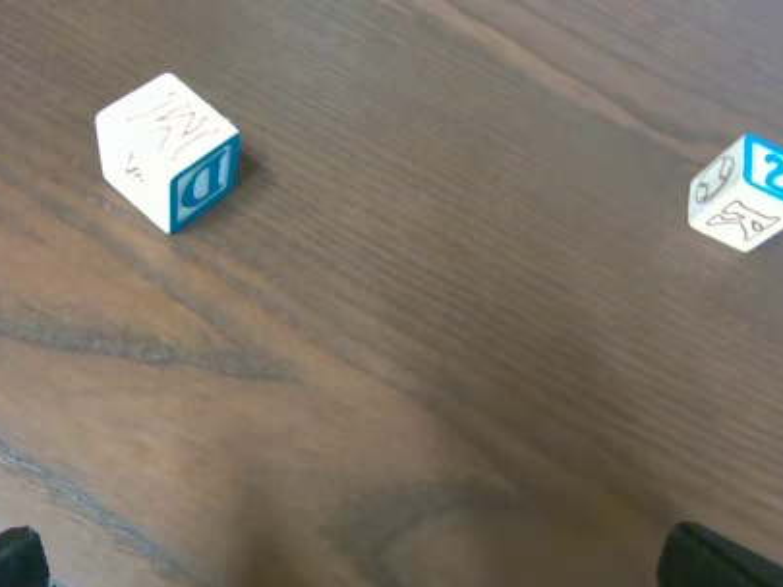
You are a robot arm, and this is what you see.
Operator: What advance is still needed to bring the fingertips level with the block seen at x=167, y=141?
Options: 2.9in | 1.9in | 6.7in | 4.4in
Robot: 4.4in
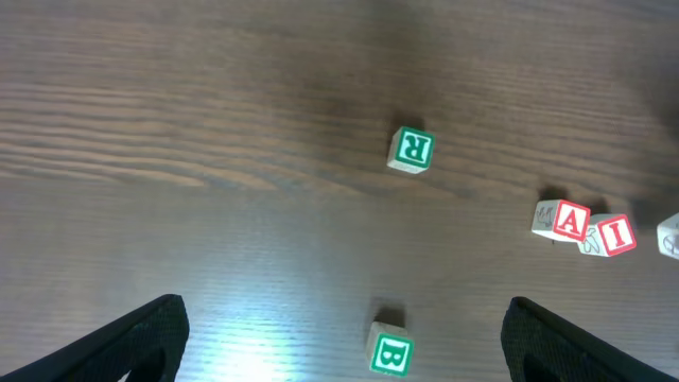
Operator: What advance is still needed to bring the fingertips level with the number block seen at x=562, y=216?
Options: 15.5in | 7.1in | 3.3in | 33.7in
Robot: 7.1in
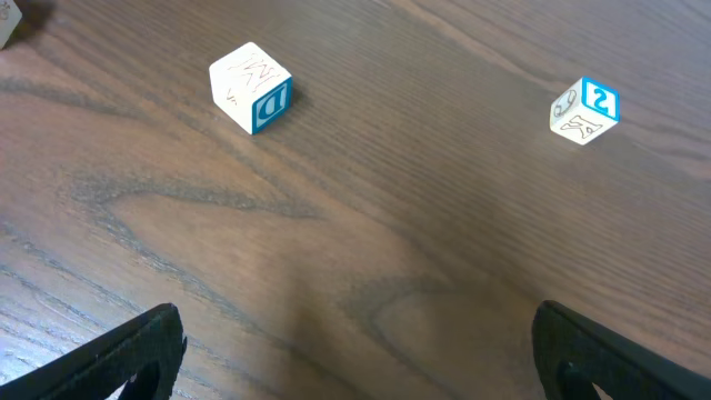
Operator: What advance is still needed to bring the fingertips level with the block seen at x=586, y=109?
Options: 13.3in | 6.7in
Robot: 6.7in
